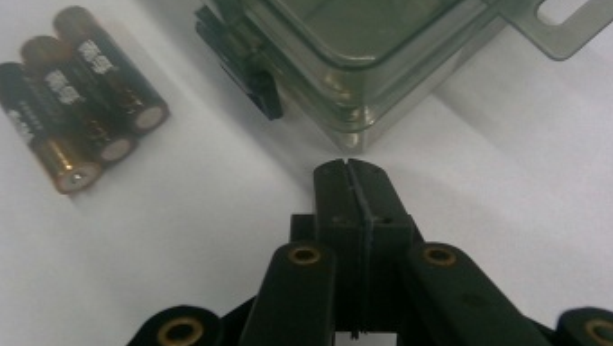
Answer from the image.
In three-dimensional space, how far apart are the surface at (523, 213) and the surface at (53, 101)? Roughly is fine. -> About 146 millimeters.
Give me the depth of the surface at (91, 330). Roughly is fine. -> That's 118 millimeters.
Along the optical axis, what's the offset from the surface at (523, 213) to the surface at (145, 13)? Roughly is fine. -> Looks like 33 millimeters.
From the camera, how far is the surface at (53, 101)? Roughly is fine. -> 123 millimeters from the camera.
Please tell me the depth of the surface at (538, 44) as seen from the camera. Roughly is fine. -> Estimated at 85 millimeters.
Estimate depth: the surface at (444, 258). Roughly is fine. -> 73 millimeters or so.
What's the distance to the surface at (520, 85) from the camera position? Roughly is fine. -> About 119 millimeters from the camera.
